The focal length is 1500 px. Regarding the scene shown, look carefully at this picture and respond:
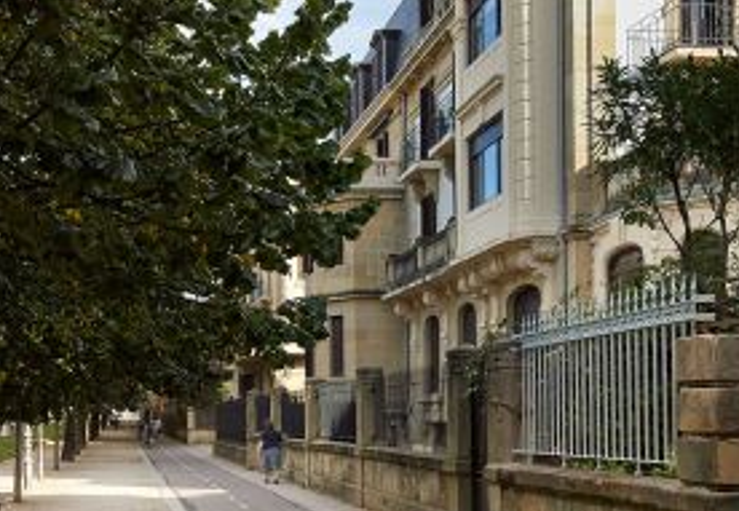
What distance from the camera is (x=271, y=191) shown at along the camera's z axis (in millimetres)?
8550

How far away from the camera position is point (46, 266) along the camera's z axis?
861 cm

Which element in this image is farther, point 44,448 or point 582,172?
point 44,448

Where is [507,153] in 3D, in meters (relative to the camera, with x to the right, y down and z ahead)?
(2.75, -2.03, 29.72)

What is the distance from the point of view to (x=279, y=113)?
28.2ft

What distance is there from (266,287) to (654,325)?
61715 mm

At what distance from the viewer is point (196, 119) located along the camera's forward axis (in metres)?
7.71

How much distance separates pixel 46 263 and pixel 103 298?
97 centimetres

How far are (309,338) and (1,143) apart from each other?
4.90 meters

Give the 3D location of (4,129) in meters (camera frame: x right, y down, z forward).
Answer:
(-1.80, -0.62, 7.44)

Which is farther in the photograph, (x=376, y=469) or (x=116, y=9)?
(x=376, y=469)

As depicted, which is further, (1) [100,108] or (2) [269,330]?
(2) [269,330]

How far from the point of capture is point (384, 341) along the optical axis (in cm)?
4712

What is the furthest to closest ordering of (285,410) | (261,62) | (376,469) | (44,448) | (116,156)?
1. (44,448)
2. (285,410)
3. (376,469)
4. (261,62)
5. (116,156)

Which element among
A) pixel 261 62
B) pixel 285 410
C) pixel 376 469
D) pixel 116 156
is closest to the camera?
pixel 116 156

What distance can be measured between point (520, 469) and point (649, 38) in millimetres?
14425

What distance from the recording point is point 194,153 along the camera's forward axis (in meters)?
8.19

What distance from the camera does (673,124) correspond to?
583 inches

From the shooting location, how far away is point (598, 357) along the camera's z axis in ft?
44.7

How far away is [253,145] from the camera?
26.8ft

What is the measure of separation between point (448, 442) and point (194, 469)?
91.3 ft

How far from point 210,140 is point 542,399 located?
27.2 feet

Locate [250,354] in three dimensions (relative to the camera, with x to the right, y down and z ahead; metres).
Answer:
(-1.06, 0.88, 13.45)
